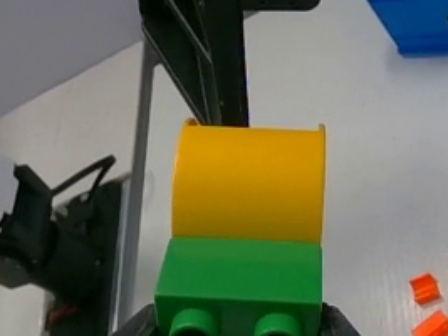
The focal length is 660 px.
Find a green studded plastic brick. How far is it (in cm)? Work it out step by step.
Position in the image: (237, 331)
Edges: (158, 323), (317, 333)
Size in the image = sqrt((317 - 158)^2 + (333 - 323)^2) = 159 px
Physical size ≈ 3.0 cm
Distance from the camera = focal length * physical size / size in the image = 660 * 3.0 / 159 = 12.5 cm
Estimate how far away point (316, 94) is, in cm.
59.6
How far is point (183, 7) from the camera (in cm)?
18.1
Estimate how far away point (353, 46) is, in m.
0.595
